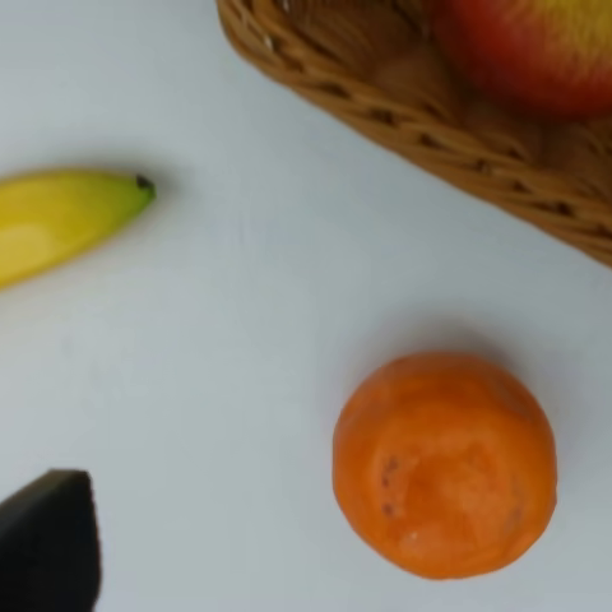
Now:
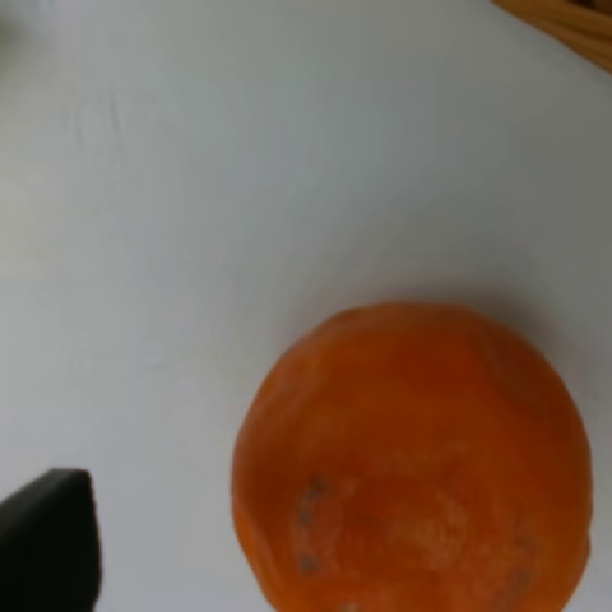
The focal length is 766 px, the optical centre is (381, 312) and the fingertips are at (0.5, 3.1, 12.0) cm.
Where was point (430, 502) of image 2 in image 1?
[461, 471]
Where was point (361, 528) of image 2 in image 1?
[419, 487]
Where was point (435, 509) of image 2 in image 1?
[464, 475]
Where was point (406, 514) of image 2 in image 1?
[447, 478]
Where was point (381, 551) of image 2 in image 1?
[432, 501]
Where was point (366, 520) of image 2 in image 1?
[423, 483]
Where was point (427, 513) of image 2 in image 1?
[459, 477]
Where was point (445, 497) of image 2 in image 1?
[470, 468]
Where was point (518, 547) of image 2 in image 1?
[513, 496]
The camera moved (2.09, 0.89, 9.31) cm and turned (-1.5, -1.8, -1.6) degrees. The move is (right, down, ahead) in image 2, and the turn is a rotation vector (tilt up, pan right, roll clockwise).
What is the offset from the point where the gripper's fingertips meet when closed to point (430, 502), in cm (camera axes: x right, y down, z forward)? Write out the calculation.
In image 1: (461, 471)
Lens distortion: small
With the camera's turn undone = (461, 471) rotated by (1.5, 1.8, 1.6) degrees = (481, 453)
Parallax in x = 481 - 430 = 51 px
Pixels from centre = 481 - 381 = 100 px
Depth = (focal length × move right - pixels from centre × move ahead) / parallax = (766 × 2.09 - 100 × 9.31) / 51 = (1600.94 - 931) / 51 = 669.94 / 51 = 13.1 cm
Right of the camera = (x - centre x) × depth / focal length = (430 - 381) × 13.1 / 766 = 0.8 cm
Down from the camera = (y - centre y) × depth / focal length = (502 - 312) × 13.1 / 766 = 3.2 cm
Offset = (right, down, depth) - fingertips = (0.8, 3.2, 13.1) - (0.5, 3.1, 12.0) = (0.3, 0.1, 1.1) cm
If I closed now, would that point be between the fingertips? maybe
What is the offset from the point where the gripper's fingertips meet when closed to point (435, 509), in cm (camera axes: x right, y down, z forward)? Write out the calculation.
In image 1: (464, 475)
Lens distortion: small
With the camera's turn undone = (464, 475) rotated by (1.5, 1.8, 1.6) degrees = (484, 457)
Parallax in y = 457 - 509 = -52 px
Pixels from centre = 457 - 312 = 145 px
Depth = (focal length × move down - pixels from centre × move ahead) / parallax = (766 × 0.89 - 145 × 9.31) / (-52) = (681.74 - 1349.95) / (-52) = -668.21 / (-52) = 12.9 cm
Right of the camera = (x - centre x) × depth / focal length = (435 - 381) × 12.9 / 766 = 0.9 cm
Down from the camera = (y - centre y) × depth / focal length = (509 - 312) × 12.9 / 766 = 3.3 cm
Offset = (right, down, depth) - fingertips = (0.9, 3.3, 12.9) - (0.5, 3.1, 12.0) = (0.4, 0.2, 0.9) cm
If I closed now, would that point be between the fingertips? maybe
